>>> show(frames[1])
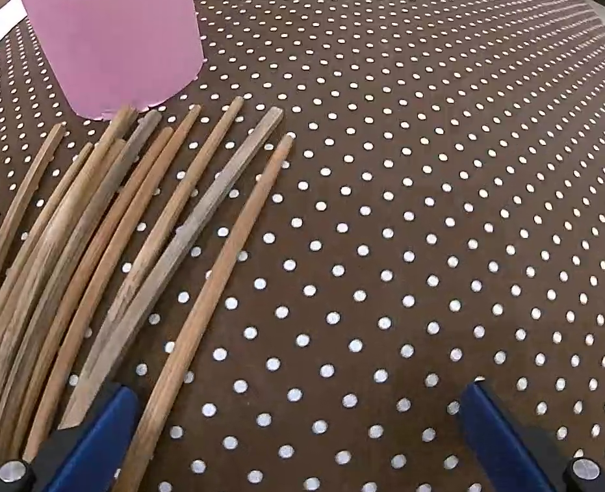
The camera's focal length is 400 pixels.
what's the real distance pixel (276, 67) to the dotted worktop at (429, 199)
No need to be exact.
Roughly 10 centimeters
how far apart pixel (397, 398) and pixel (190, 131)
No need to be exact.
Roughly 13 centimeters
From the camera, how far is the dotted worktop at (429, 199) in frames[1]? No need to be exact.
Roughly 15 centimeters
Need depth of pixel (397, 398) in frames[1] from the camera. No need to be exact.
Roughly 11 centimeters
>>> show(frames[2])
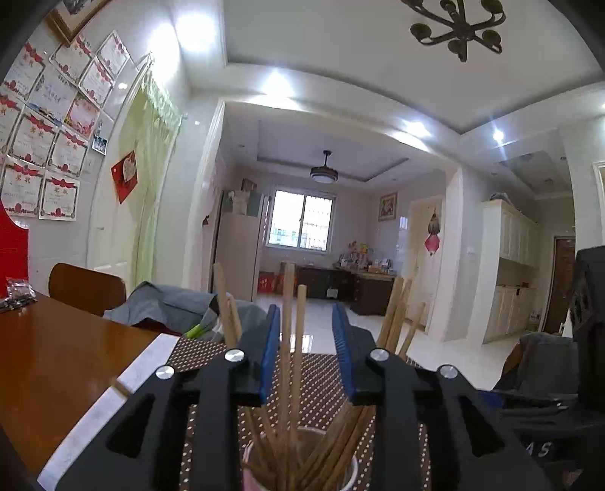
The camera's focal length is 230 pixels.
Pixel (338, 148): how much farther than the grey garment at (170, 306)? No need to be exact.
Roughly 279 centimeters
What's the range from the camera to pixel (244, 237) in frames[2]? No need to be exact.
Roughly 349 centimeters
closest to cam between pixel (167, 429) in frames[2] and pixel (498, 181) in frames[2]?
Pixel (167, 429) in frames[2]
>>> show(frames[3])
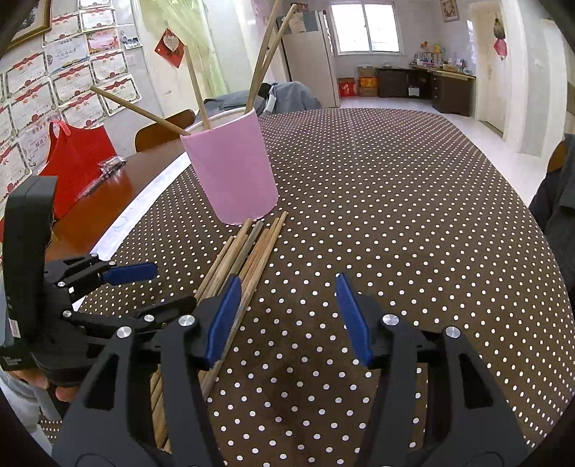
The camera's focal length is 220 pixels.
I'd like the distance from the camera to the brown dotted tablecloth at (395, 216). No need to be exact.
Roughly 22 centimeters
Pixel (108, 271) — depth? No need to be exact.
Roughly 14 centimeters
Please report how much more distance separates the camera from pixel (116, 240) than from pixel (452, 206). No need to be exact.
Roughly 7 centimeters
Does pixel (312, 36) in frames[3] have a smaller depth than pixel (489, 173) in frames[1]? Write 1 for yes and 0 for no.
0
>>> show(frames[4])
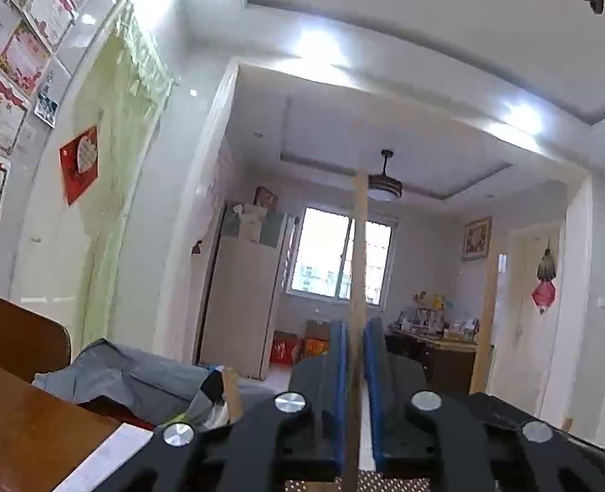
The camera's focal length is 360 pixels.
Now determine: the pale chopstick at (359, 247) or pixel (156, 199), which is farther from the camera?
Pixel (156, 199)
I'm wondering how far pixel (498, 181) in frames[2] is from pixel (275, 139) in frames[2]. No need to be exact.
Roughly 363 centimeters
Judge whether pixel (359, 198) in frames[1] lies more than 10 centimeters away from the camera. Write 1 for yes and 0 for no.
1
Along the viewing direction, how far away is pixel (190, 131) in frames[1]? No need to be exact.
Roughly 17 centimeters
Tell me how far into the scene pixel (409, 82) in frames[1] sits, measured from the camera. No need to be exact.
Roughly 19 centimeters
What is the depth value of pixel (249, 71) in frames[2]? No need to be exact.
Roughly 162 centimeters
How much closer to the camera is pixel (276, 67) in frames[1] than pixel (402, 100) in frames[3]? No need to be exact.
303 centimeters
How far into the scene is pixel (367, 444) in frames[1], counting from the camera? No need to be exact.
Roughly 11 centimeters
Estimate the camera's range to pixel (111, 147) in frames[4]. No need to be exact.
Roughly 172 centimeters
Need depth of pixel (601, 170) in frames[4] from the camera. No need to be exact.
Roughly 227 centimeters
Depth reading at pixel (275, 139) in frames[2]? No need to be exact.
Roughly 332 centimeters
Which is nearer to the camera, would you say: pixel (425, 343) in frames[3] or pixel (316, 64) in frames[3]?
Pixel (425, 343) in frames[3]
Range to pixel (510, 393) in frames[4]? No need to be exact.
Roughly 287 centimeters
